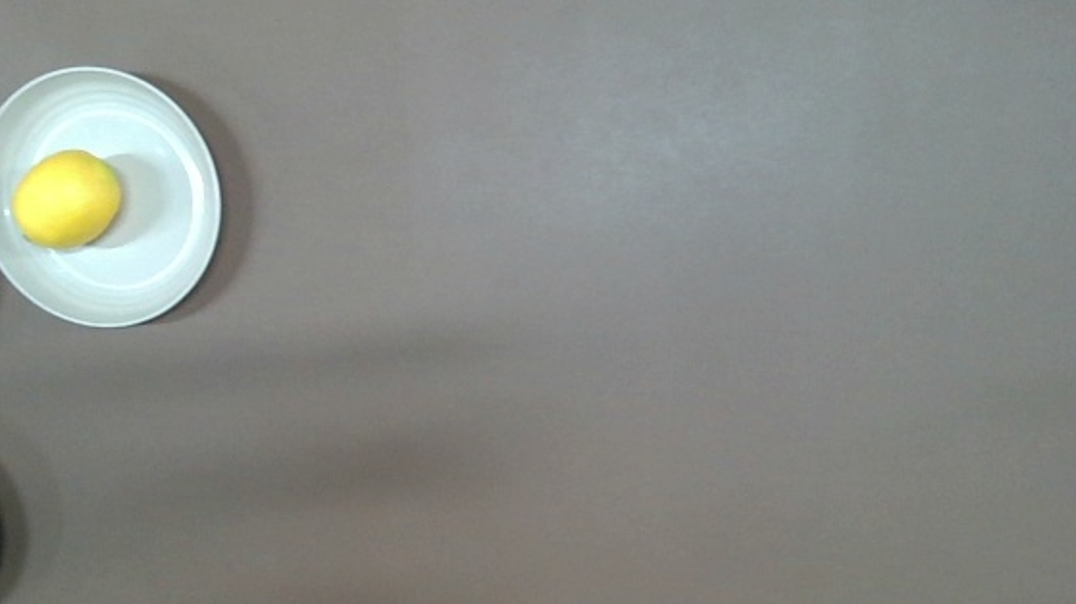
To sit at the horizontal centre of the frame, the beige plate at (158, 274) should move right.
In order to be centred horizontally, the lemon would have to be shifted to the right.
